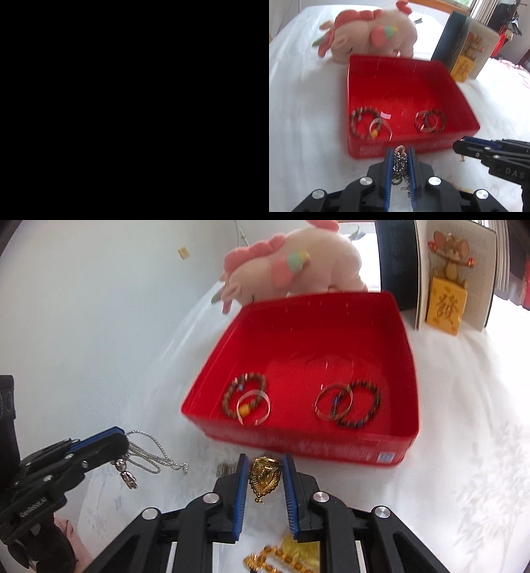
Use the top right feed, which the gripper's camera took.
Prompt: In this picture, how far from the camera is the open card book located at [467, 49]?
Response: About 453 mm.

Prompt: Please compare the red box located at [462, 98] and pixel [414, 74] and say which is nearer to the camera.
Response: The red box located at [462, 98].

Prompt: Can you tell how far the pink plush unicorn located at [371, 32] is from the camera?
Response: About 361 mm.

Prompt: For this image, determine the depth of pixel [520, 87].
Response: About 705 mm.

